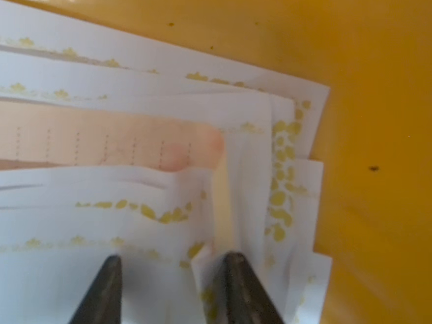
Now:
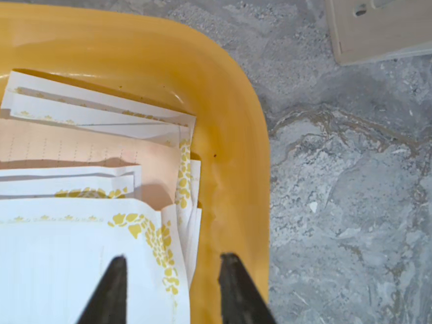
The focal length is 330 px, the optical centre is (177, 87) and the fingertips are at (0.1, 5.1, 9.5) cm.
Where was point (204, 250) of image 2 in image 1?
[329, 322]
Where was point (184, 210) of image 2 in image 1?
[279, 245]
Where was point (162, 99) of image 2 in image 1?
[253, 49]
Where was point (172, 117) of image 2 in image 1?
[268, 81]
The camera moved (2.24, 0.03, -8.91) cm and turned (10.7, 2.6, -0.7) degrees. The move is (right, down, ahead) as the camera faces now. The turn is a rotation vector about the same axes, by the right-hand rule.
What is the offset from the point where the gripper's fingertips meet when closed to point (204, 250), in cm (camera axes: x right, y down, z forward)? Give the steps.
Same point in image 1: (329, 322)
Lens distortion: small
Without the rotation = (329, 322) rotated by (-10.7, -2.6, 0.7) degrees = (332, 426)
Parallax in y = 426 - 250 = 176 px
Pixels from centre = 426 - 87 = 339 px
Depth = (focal length * move down - pixels from centre * move ahead) / parallax = (330 * 0.03 - 339 * (-8.91)) / 176 = (9.9 - (-3020.49)) / 176 = 3030.39 / 176 = 17.2 cm
Right of the camera: about 1.4 cm
Down from the camera: about 7.9 cm
From the fingertips = (right, down, depth) - fingertips = (1.4, 7.9, 17.2) - (0.1, 5.1, 9.5) = (1.3, 2.8, 7.7) cm
Between the fingers? no
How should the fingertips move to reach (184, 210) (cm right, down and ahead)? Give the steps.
Same point in image 1: (279, 245)
Lens distortion: small
Without the rotation = (279, 245) rotated by (-10.7, -2.6, 0.7) degrees = (271, 328)
Parallax in y = 328 - 210 = 118 px
Pixels from centre = 328 - 87 = 241 px
Depth = (focal length * move down - pixels from centre * move ahead) / parallax = (330 * 0.03 - 241 * (-8.91)) / 118 = (9.9 - (-2147.31)) / 118 = 2157.21 / 118 = 18.3 cm
Right of the camera: about 0.3 cm
Down from the camera: about 6.4 cm
From the fingertips = (right, down, depth) - fingertips = (0.3, 6.4, 18.3) - (0.1, 5.1, 9.5) = (0.2, 1.3, 8.8) cm
Between the fingers? no
